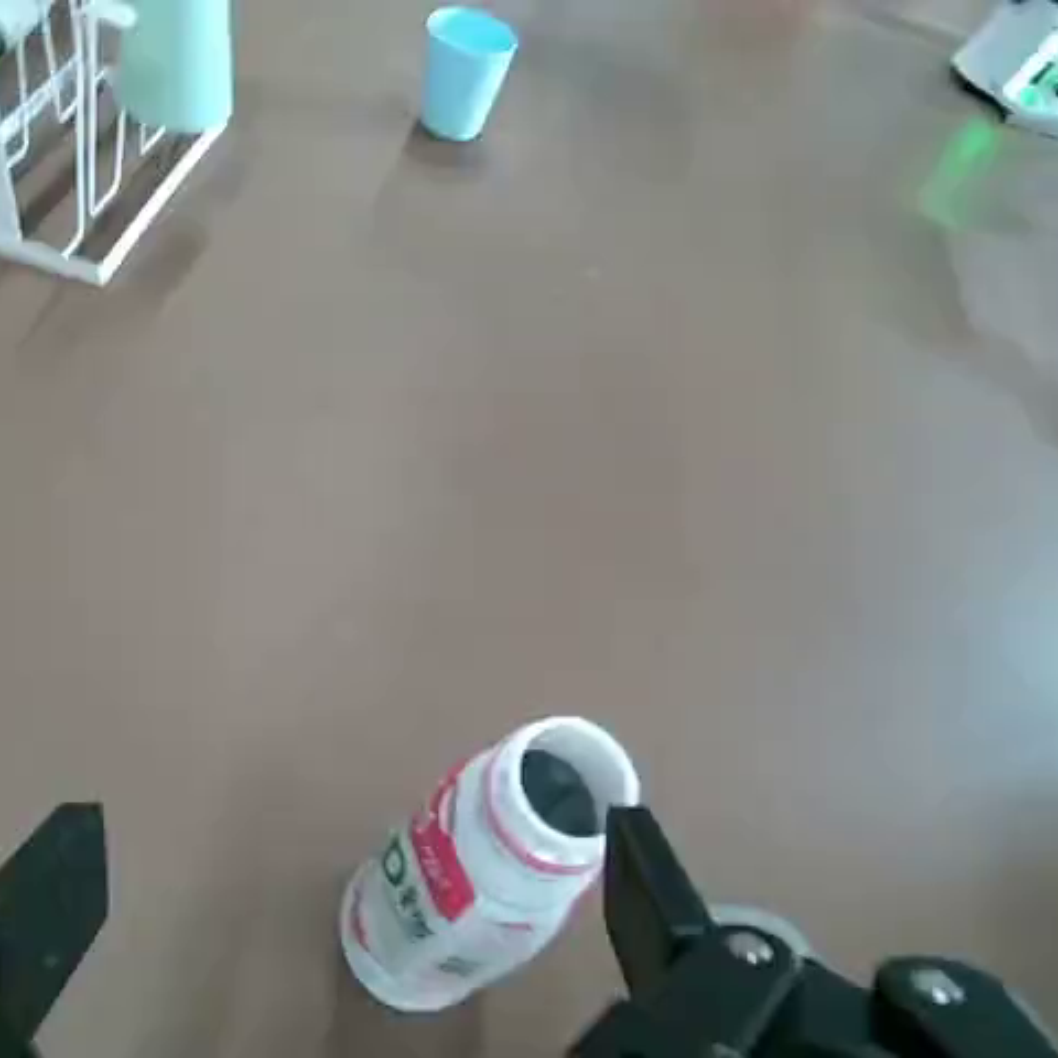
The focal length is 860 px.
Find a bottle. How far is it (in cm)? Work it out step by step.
Pixel: (470, 862)
Endpoints: (427, 805), (558, 930)
Apparent size = √((558 - 427)² + (930 - 805)²) = 181 px
True size ≈ 5.2 cm
Depth = focal length · true size / apparent size = 860 · 5.2 / 181 = 24.7 cm
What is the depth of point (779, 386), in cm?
65.6
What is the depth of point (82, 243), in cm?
58.5
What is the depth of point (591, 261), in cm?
69.9
